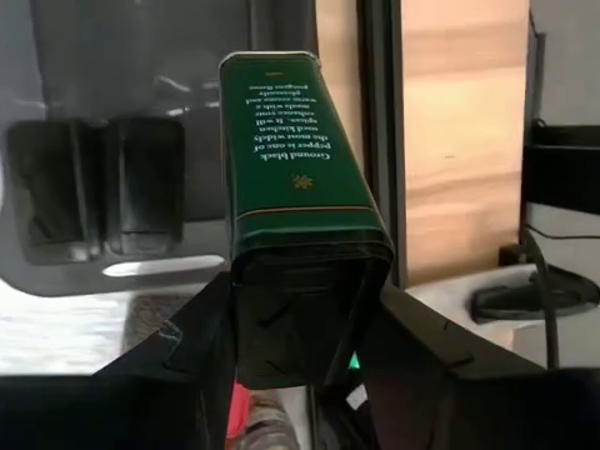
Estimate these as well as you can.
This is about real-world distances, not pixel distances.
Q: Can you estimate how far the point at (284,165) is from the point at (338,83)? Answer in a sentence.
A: The point at (338,83) and the point at (284,165) are 194 millimeters apart.
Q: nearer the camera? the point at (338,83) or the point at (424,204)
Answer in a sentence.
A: Of the point at (338,83) and the point at (424,204), the shallower in depth is the point at (338,83).
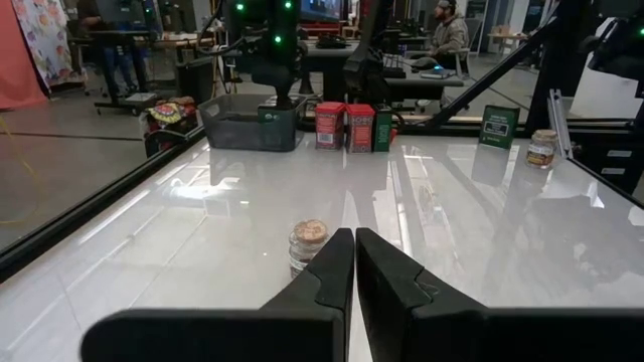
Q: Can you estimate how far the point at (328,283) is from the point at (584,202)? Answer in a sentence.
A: The point at (584,202) and the point at (328,283) are 538 millimeters apart.
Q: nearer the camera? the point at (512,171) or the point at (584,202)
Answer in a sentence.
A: Of the point at (512,171) and the point at (584,202), the shallower in depth is the point at (584,202).
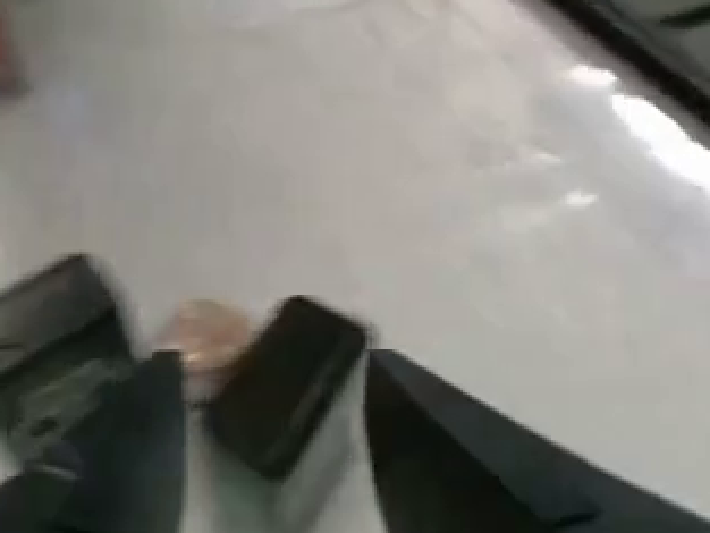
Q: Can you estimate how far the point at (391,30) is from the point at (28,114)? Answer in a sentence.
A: The point at (28,114) and the point at (391,30) are 225 millimeters apart.
